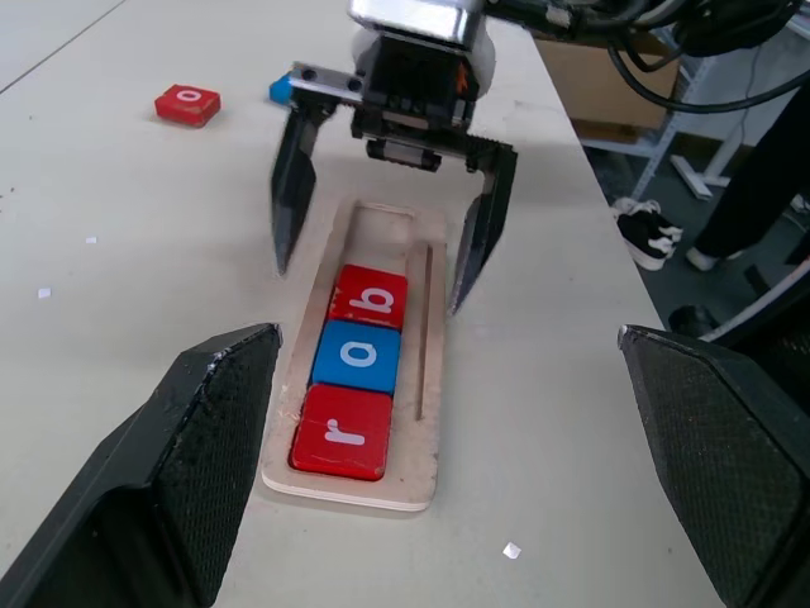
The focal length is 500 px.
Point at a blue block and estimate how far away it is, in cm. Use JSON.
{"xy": [358, 355], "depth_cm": 19.9}
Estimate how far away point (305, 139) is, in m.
0.209
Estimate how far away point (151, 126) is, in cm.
29.9
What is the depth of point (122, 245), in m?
0.225
